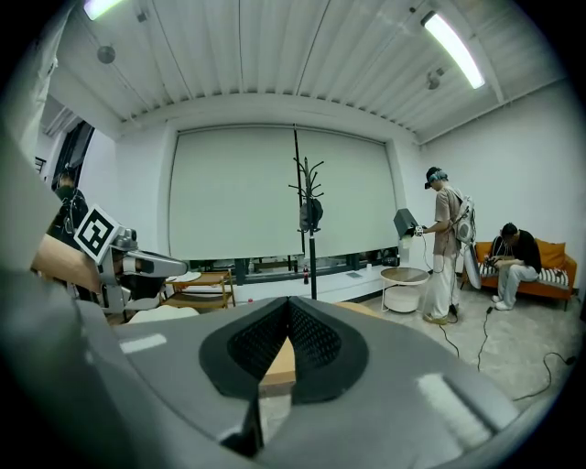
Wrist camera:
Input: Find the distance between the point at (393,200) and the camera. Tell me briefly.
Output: Maybe 6.8 feet.
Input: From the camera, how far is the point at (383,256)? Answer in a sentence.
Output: That's 6.7 feet.
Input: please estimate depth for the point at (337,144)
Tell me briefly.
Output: Roughly 6.3 feet from the viewpoint.
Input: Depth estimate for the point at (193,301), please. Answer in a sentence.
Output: I'd say 3.5 feet.
